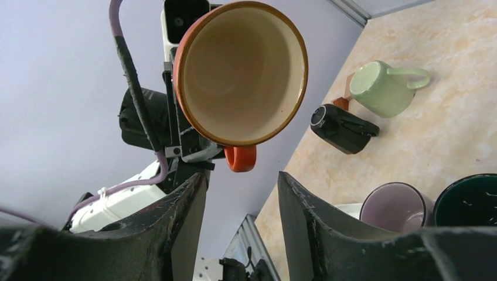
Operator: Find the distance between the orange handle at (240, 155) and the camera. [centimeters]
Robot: 13.6 centimeters.
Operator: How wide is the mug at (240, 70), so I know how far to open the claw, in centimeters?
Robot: 6.2 centimeters.
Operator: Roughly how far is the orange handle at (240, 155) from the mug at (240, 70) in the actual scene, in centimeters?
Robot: 4.5 centimeters.
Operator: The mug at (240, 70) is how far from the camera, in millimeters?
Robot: 134 millimeters.
